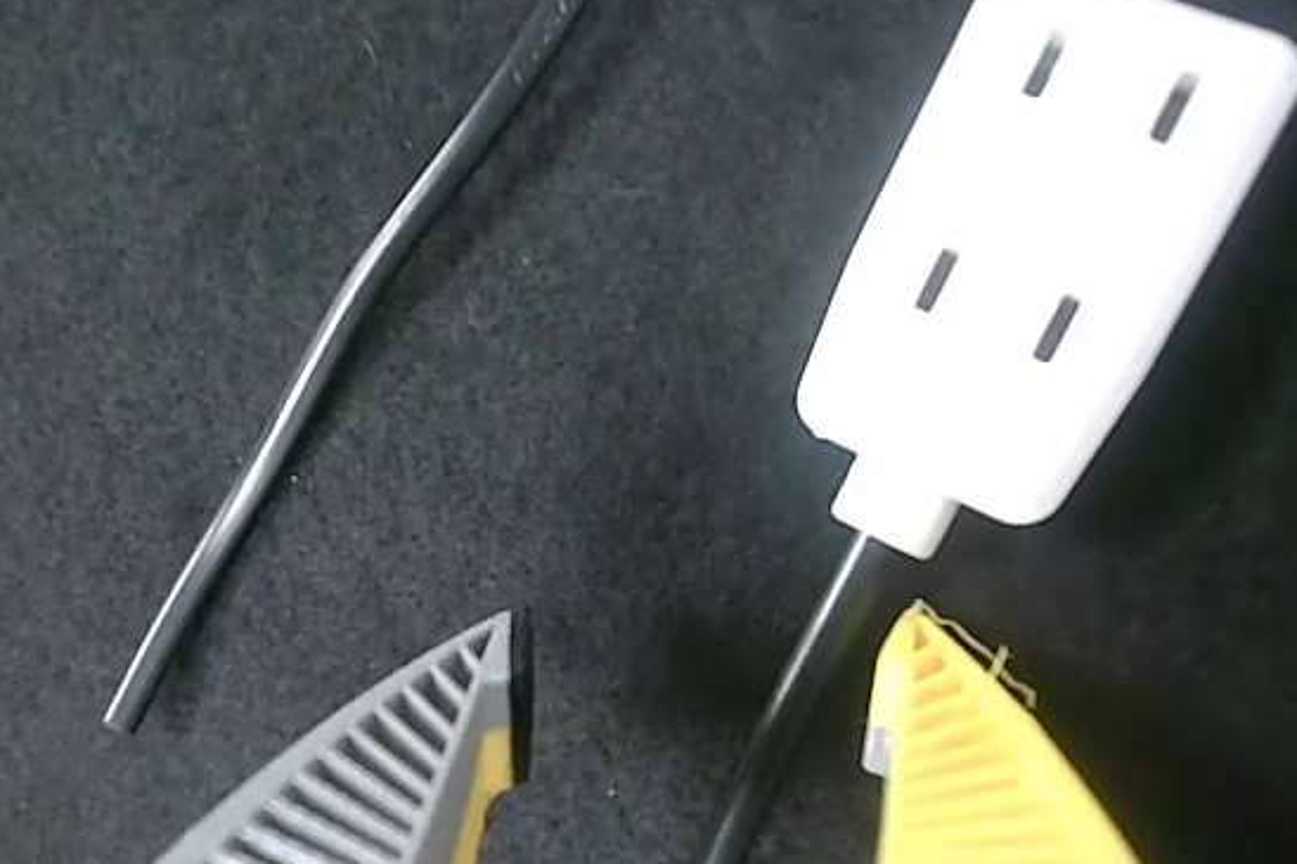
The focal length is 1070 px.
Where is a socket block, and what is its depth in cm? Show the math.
Pixel: (1052, 237)
Opposite edges: (880, 187), (1168, 331)
Span in pixels = √((1168 − 880)² + (331 − 187)²) = 322 px
True span ≈ 3.0 cm
Depth = focal length × true span / span in pixels = 1070 × 3.0 / 322 = 10.0 cm
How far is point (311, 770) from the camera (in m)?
0.097
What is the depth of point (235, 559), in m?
0.156
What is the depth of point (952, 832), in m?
0.089
